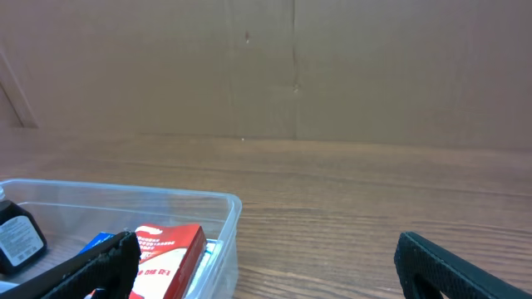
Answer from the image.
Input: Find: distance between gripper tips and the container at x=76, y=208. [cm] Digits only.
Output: 34.6
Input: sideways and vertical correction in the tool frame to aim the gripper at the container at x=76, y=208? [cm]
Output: 24.0 to the left, then 14.1 down
